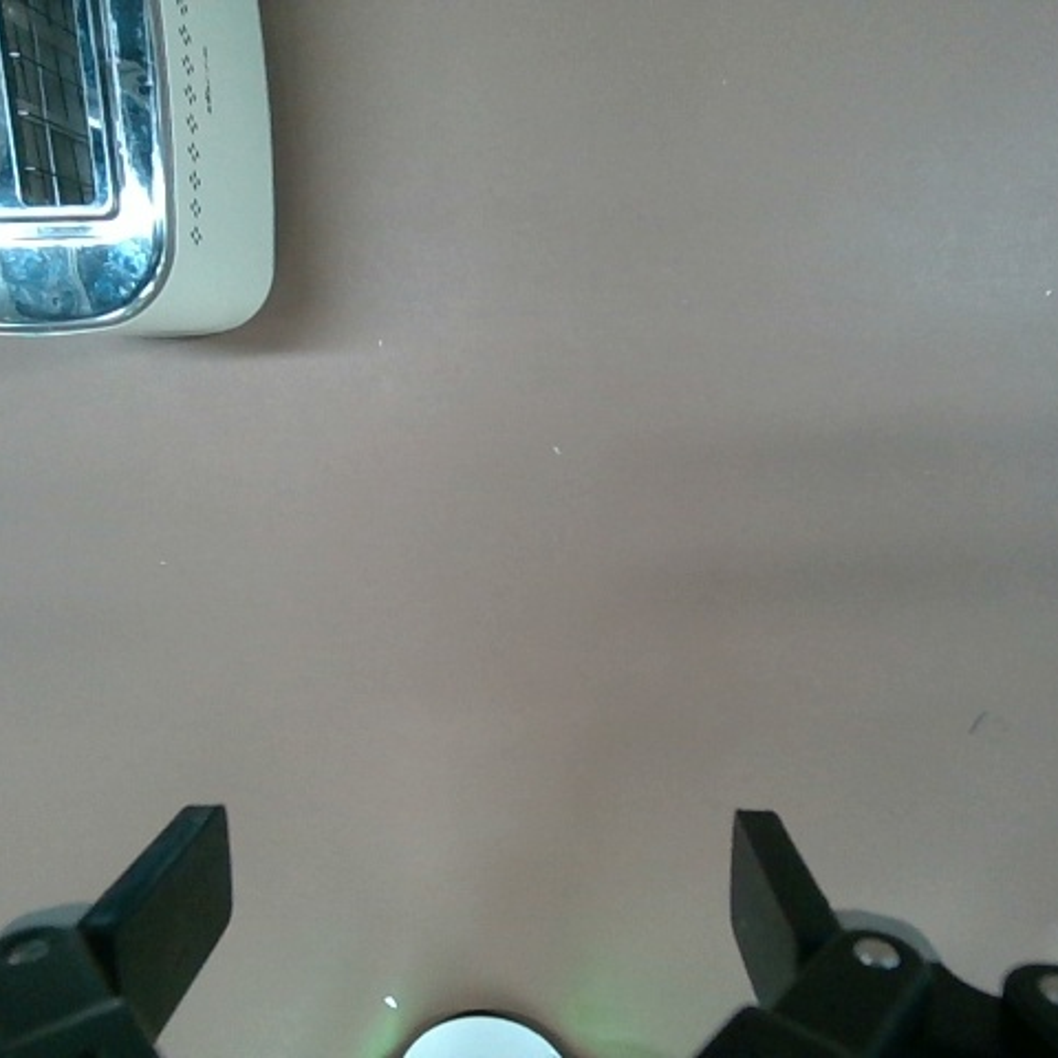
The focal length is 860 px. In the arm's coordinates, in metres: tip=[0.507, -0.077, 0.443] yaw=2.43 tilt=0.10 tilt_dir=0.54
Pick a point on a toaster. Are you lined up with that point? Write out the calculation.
Toaster: pixel (58, 159)
Going straight down, the gripper lands at: (539, 510)
Offset right in the picture: about -0.234 m
Offset up in the picture: about 0.206 m
Picture right, in the arm's axes = (cos(yaw), sin(yaw)) = (cos(2.43), sin(2.43)) = (-0.757, 0.653)
Picture up, in the arm's axes = (-sin(yaw), cos(yaw)) = (-0.653, -0.757)
Move = offset right * picture right + offset up * picture up = -0.234 * (-0.757, 0.653) + 0.206 * (-0.653, -0.757) = (0.043, -0.309) m
Target = tip + move = (0.507, -0.077) + (0.043, -0.309) = (0.550, -0.386) m
Length of the move = sqrt(0.043^2 + (-0.309)^2) = 0.312 m
Lined up (within 0.02 m)? 0.312 >= 0.02, so no
